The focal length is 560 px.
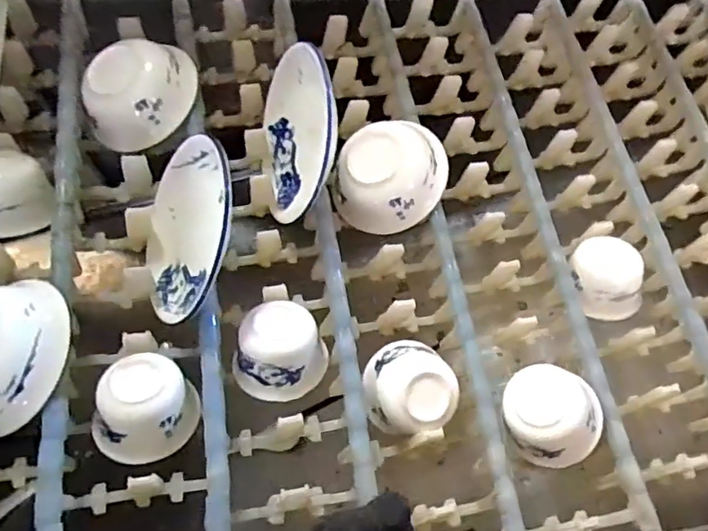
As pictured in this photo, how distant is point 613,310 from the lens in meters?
0.489

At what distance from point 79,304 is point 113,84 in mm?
195

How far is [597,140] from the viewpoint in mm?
574

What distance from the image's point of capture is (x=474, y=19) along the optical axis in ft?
1.971

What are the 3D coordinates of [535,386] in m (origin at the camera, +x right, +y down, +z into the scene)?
(0.140, 0.093, 0.421)

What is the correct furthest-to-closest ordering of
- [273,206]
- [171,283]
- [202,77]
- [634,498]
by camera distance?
1. [202,77]
2. [273,206]
3. [171,283]
4. [634,498]

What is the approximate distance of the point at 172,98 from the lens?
1.657 feet

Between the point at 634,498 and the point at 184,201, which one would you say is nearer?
the point at 634,498

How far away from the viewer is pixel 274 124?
0.540m

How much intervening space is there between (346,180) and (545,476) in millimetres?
454

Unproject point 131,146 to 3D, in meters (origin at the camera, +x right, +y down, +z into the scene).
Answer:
(-0.199, -0.107, 0.509)

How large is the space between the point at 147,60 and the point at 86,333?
0.811 feet

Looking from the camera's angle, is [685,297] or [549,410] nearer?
[549,410]

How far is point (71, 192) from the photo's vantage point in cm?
47.9

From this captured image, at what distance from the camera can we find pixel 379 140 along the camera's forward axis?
0.492 meters

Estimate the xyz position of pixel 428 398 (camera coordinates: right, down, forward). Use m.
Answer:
(0.057, 0.101, 0.421)

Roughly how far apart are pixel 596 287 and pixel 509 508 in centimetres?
21.0

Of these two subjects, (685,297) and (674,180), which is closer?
(685,297)

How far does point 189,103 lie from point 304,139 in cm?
10.9

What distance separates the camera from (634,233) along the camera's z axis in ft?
1.741

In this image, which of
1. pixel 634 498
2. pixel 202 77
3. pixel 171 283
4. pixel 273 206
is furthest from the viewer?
pixel 202 77

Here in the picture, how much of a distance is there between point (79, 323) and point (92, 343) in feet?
0.064

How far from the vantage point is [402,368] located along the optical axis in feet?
1.429
